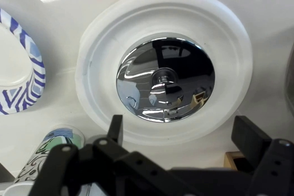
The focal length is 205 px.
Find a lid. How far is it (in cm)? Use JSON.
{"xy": [165, 98], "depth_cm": 28.6}
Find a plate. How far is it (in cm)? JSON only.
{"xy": [95, 70], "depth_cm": 26.8}
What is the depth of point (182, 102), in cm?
28.6
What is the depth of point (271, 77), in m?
0.277
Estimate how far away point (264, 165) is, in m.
0.089
